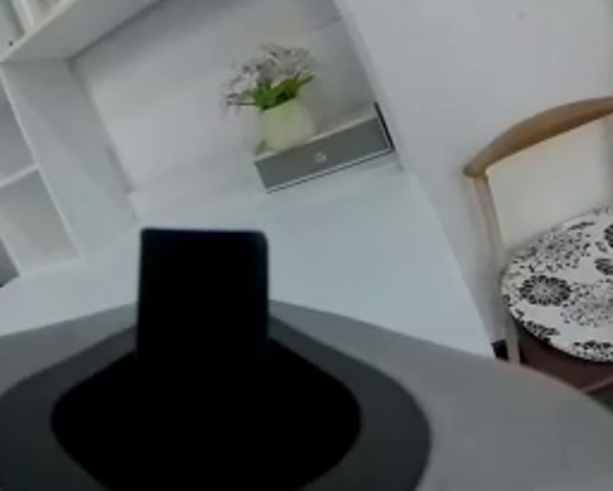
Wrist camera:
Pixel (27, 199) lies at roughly 81.2 centimetres from the camera.
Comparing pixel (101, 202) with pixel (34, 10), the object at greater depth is pixel (101, 202).
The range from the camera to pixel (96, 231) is 77.2 centimetres.
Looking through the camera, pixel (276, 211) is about 61.9 centimetres away.
